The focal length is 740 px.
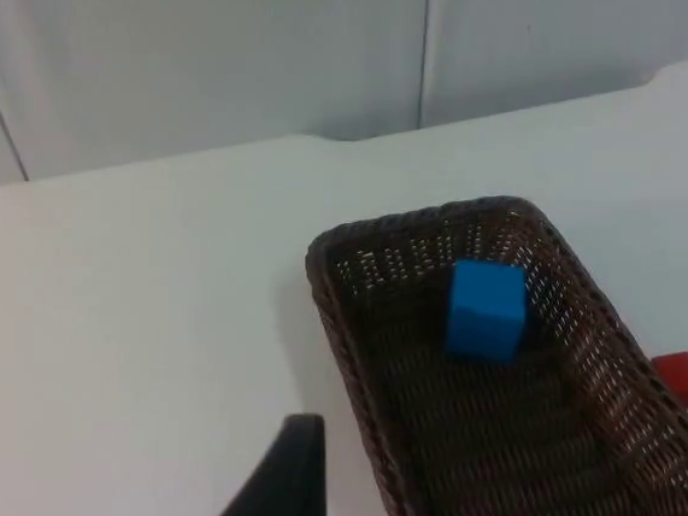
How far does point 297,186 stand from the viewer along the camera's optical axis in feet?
2.314

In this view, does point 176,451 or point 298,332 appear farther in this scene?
point 298,332

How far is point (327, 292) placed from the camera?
51.6 centimetres

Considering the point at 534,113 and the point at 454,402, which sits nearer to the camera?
the point at 454,402

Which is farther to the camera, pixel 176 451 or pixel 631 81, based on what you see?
pixel 631 81

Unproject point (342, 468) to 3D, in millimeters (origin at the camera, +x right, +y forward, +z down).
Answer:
(-1, 497, 141)

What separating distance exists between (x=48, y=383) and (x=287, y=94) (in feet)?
1.146

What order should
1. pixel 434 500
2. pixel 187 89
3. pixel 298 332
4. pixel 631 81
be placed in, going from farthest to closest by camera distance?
pixel 631 81 → pixel 187 89 → pixel 298 332 → pixel 434 500

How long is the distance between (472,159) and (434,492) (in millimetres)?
363

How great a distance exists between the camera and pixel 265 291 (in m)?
0.610

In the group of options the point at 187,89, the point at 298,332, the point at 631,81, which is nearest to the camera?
the point at 298,332

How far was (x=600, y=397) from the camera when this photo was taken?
50.5 centimetres

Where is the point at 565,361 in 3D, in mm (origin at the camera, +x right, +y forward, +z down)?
(161, 540, 75)

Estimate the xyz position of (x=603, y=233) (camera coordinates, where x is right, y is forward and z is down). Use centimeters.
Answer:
(22.9, 65.6, -2.2)

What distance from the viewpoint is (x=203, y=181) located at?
71.1 centimetres

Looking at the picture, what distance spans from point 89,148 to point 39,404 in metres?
0.270

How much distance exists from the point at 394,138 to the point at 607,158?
0.211 m

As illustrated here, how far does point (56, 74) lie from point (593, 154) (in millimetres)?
507

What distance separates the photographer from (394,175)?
28.11 inches

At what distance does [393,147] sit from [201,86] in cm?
19.6

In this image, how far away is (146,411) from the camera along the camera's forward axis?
0.530 metres

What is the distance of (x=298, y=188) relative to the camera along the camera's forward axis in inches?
27.65

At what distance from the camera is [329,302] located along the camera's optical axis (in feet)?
1.670
